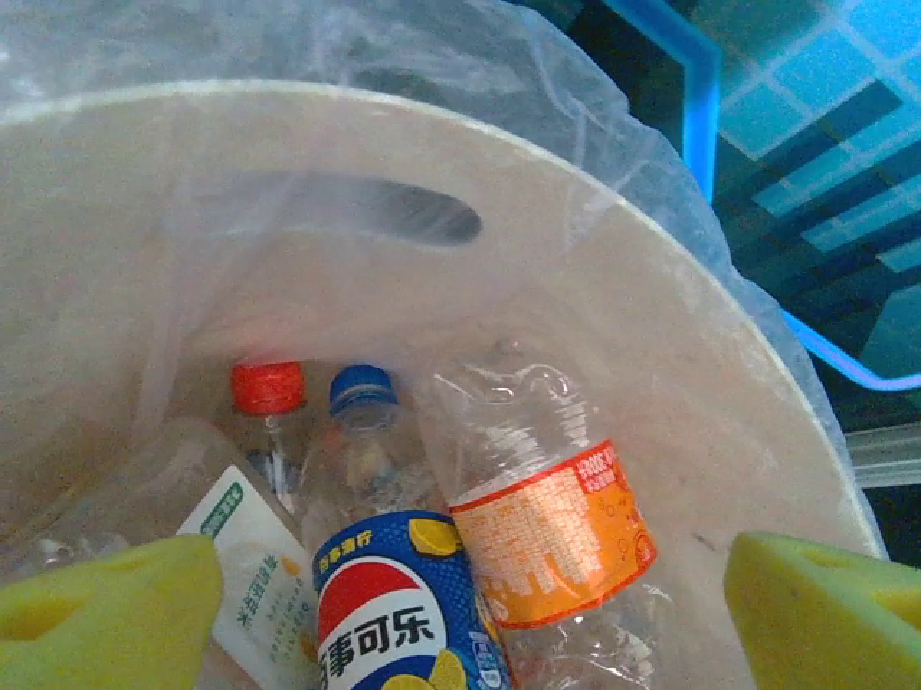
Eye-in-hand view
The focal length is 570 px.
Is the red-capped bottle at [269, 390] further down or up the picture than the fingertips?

up

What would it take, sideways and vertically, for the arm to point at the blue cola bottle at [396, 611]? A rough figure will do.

left by 21 mm / down by 69 mm

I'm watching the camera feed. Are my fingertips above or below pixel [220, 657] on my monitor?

above

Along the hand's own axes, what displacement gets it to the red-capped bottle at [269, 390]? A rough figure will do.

left by 85 mm / down by 50 mm / forward by 141 mm

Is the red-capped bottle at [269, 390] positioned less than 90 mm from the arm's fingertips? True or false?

false

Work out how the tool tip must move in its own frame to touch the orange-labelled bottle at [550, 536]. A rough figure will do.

right by 24 mm / down by 52 mm / forward by 58 mm

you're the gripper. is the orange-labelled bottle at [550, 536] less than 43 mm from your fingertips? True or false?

false

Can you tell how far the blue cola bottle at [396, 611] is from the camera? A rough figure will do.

164 mm

